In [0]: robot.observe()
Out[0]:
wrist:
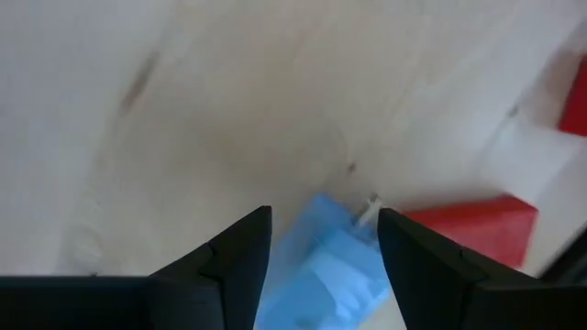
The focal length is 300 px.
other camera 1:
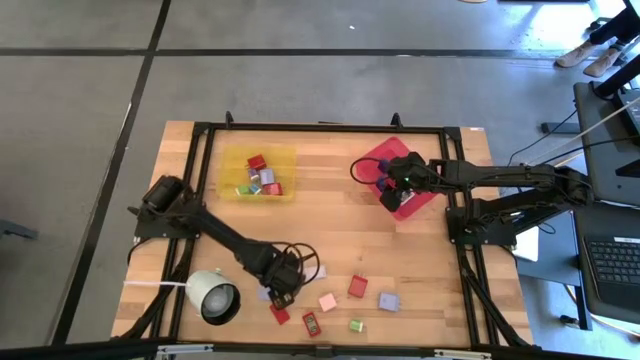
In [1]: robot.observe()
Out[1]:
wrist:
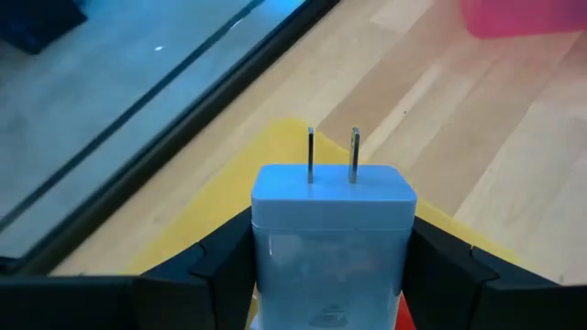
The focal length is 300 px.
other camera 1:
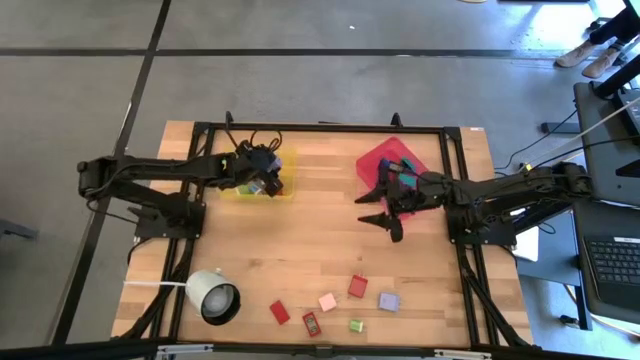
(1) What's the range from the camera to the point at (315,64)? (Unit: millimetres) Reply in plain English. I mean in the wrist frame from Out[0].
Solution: From where the picture was taken, the point at (315,64) is about 110 millimeters away.
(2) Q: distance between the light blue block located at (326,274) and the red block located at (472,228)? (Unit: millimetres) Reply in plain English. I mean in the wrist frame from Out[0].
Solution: A string stretched from the light blue block located at (326,274) to the red block located at (472,228) would measure 69 millimeters.
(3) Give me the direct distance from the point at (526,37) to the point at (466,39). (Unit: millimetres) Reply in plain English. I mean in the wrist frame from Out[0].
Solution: Going straight from the point at (526,37) to the point at (466,39) covers 27 millimeters.
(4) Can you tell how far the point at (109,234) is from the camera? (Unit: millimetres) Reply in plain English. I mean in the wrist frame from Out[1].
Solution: From the lens, the point at (109,234) is about 277 millimeters away.
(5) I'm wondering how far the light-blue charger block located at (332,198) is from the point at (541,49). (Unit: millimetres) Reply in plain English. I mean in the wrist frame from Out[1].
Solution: Between the point at (541,49) and the light-blue charger block located at (332,198), the distance is 328 millimeters.
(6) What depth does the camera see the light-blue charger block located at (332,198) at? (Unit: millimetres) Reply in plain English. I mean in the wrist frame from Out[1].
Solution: From the look of it, the light-blue charger block located at (332,198) is 78 millimeters from the camera.
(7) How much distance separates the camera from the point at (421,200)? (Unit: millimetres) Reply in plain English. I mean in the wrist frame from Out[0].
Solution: The photo places the point at (421,200) at a depth of 139 millimeters.
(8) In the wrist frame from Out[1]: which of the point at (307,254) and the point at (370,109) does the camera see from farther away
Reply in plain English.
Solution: Comparing the point at (370,109) and the point at (307,254), the more distant object is the point at (370,109).
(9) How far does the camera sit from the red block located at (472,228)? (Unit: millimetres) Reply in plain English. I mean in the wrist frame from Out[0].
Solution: The distance between the lens and the red block located at (472,228) is 132 millimeters.
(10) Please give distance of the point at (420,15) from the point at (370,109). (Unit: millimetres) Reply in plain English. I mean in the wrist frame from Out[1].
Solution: A string stretched from the point at (420,15) to the point at (370,109) would measure 144 millimeters.
